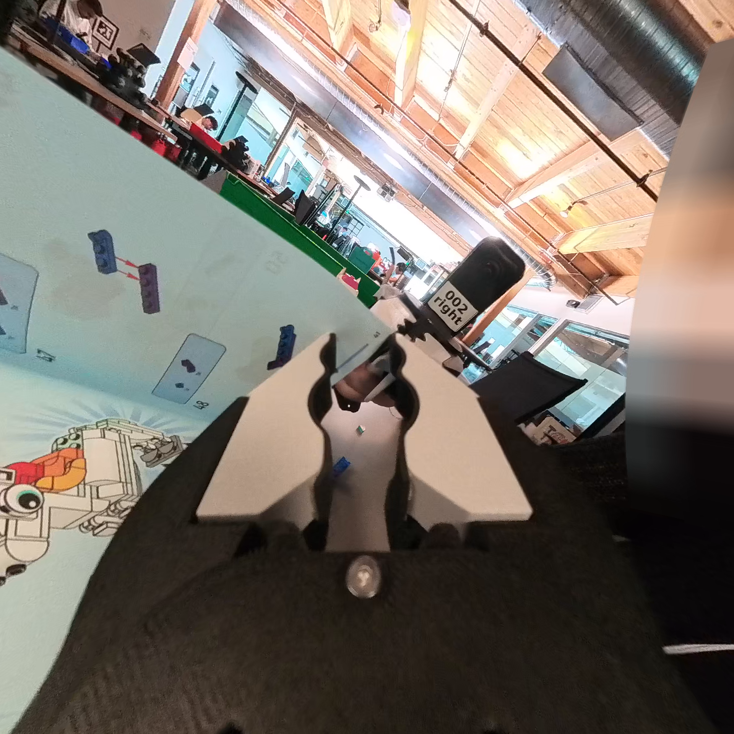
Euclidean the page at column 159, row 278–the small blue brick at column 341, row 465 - 17.0 centimetres
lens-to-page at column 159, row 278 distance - 12.1 centimetres
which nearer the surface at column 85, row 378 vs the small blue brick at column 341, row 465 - the surface at column 85, row 378
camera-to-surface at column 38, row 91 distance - 8.2 centimetres
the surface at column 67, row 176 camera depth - 9.5 centimetres
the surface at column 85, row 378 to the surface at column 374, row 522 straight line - 18.8 centimetres
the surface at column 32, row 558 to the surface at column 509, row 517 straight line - 14.1 centimetres
